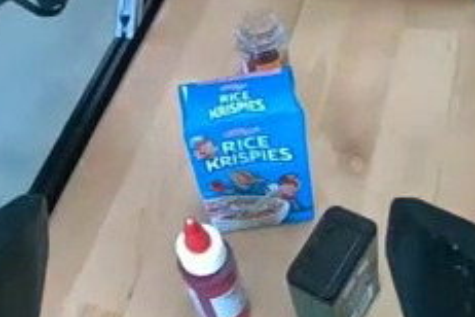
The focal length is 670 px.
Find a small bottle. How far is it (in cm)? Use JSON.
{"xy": [208, 264], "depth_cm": 38.4}
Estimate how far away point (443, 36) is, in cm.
56.6
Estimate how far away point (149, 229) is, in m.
0.514
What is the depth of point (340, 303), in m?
0.374
